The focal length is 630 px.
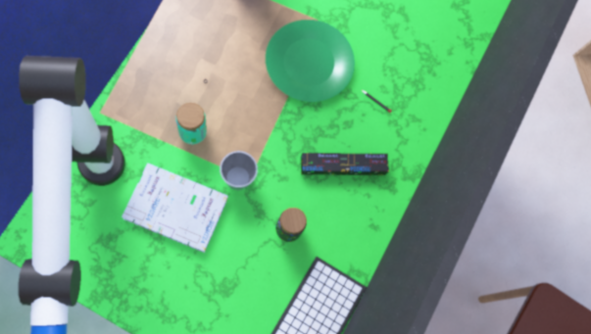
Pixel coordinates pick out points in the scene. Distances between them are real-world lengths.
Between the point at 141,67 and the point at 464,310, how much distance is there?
4.955 ft

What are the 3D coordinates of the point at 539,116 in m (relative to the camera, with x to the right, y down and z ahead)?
(0.984, -0.206, 2.603)

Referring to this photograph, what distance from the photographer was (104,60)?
2237mm

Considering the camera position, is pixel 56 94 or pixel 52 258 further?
pixel 52 258

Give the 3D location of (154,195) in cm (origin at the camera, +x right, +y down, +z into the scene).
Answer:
(-31.7, 6.4, 140.5)

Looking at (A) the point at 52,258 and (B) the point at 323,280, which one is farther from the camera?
(B) the point at 323,280

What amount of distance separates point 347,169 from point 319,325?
1.158ft

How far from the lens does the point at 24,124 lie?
1919 mm

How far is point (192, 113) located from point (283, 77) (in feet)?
0.884

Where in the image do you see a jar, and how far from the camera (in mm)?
(291, 224), 1336 mm

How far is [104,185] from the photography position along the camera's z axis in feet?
4.638

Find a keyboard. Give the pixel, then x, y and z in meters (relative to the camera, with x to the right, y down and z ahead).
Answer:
[307,329], at (0.025, 0.350, 1.368)

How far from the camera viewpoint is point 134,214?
1389 millimetres

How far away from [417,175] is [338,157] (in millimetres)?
198

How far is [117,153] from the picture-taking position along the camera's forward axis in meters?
1.408

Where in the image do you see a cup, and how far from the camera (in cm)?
[238,169], 146.0 cm

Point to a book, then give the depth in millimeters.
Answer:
[175,208], 1403 millimeters

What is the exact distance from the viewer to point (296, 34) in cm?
156.5

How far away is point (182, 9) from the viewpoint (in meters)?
1.561

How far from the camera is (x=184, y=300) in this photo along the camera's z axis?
1372mm

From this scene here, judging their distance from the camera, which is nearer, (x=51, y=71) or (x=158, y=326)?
(x=51, y=71)
